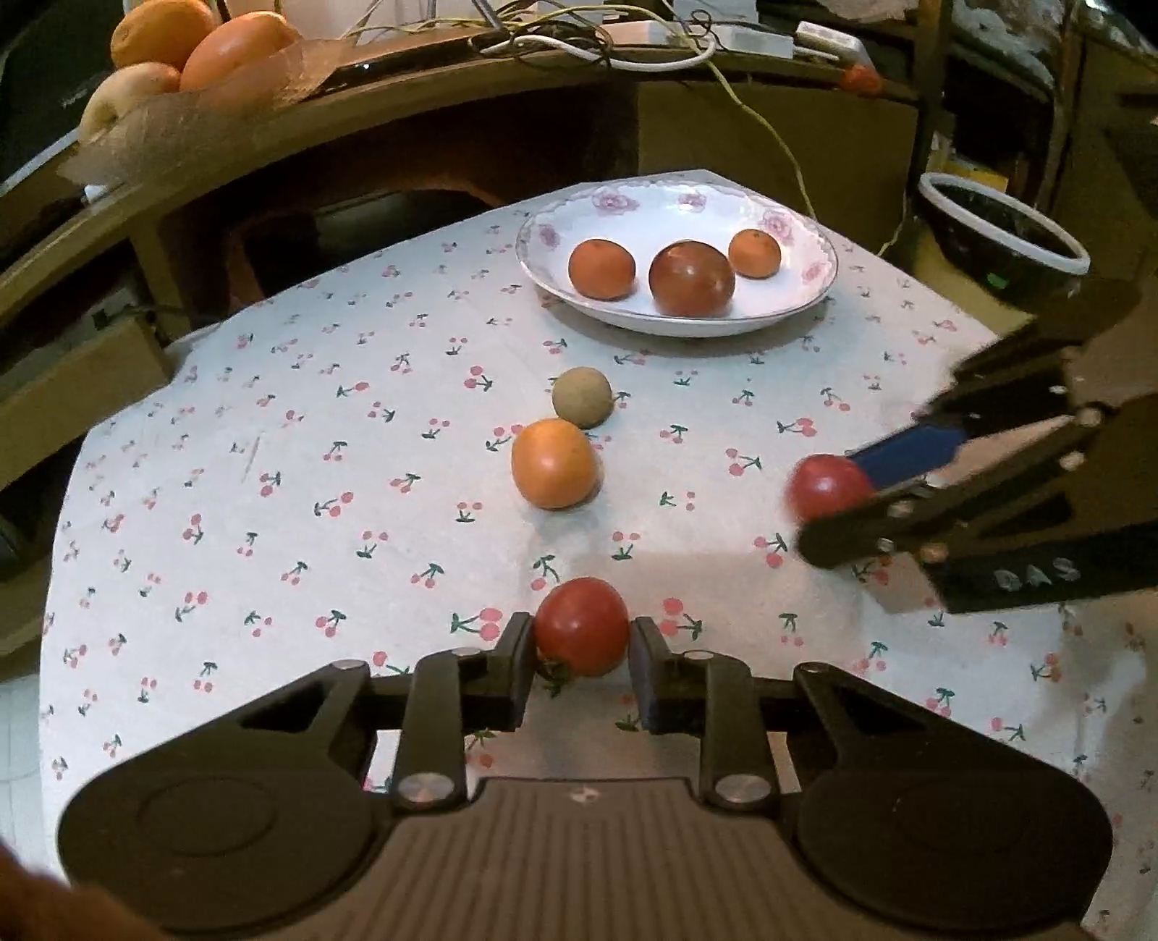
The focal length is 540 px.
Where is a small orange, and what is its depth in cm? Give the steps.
Position in the image: (552, 459)
Edge pixels: (539, 421), (567, 506)
Size in pixels = √((567 − 539)² + (506 − 421)²) = 89 px
Physical size ≈ 3.3 cm
Depth = focal length × physical size / size in pixels = 540 × 3.3 / 89 = 20.0 cm
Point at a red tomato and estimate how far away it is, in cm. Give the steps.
Position in the image: (580, 622)
Edge pixels: (581, 577), (581, 675)
Size in pixels = 675 − 577 = 98 px
Physical size ≈ 2.8 cm
Depth = focal length × physical size / size in pixels = 540 × 2.8 / 98 = 15.4 cm
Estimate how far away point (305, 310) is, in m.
0.32
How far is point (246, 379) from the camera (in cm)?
27.3
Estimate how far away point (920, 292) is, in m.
0.29
